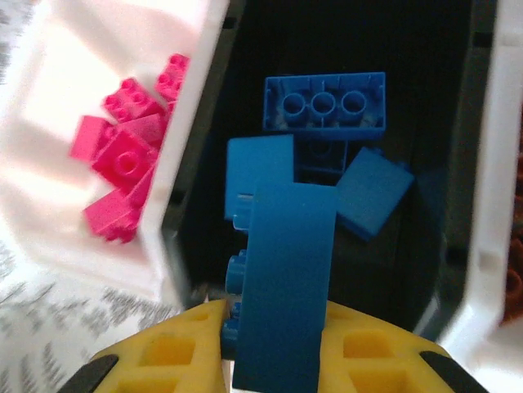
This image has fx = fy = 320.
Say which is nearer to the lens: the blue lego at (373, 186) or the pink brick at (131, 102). the blue lego
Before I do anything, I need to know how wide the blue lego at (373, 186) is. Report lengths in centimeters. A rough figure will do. 3 cm
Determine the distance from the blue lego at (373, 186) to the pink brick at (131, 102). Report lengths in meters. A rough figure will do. 0.17 m
